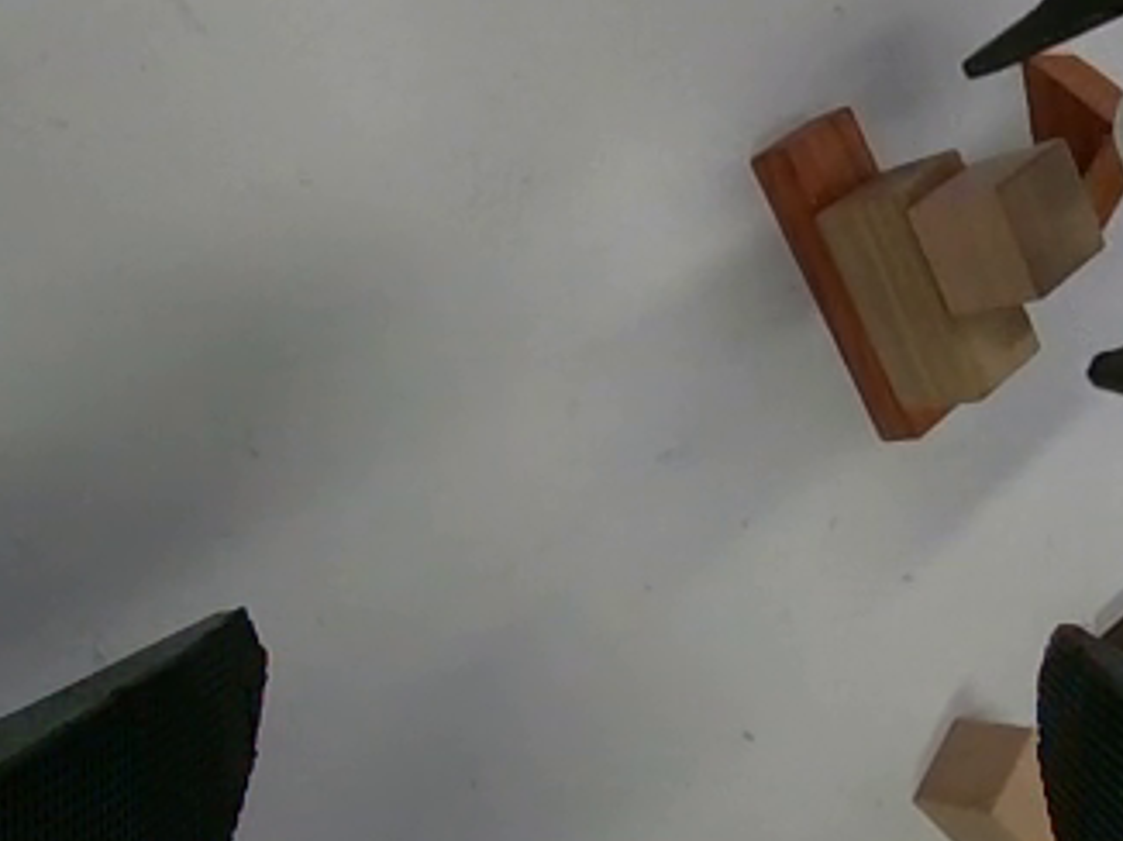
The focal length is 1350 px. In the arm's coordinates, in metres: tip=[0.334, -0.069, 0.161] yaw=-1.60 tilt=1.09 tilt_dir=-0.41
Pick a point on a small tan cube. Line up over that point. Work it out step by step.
Small tan cube: at (980, 791)
Where the gripper would land: (230, 620)
Offset right in the picture ≈ 0.203 m
Offset up in the picture ≈ -0.046 m
Picture right, in the arm's axes = (cos(yaw), sin(yaw)) = (cos(-1.60), sin(-1.60)) = (-0.029, -1.000)
Picture up, in the arm's axes = (-sin(yaw), cos(yaw)) = (1.000, -0.029)
Move = offset right · picture right + offset up · picture up = 0.203 · (-0.029, -1.000) + (-0.046) · (1.000, -0.029) = (-0.052, -0.202) m
Goal = tip + move = (0.334, -0.069) + (-0.052, -0.202) = (0.282, -0.271) m
Distance to move = √((-0.052)² + (-0.202)²) = 0.209 m
Lined up to begin with (within 0.02 m)? 0.209 ≥ 0.02, so no
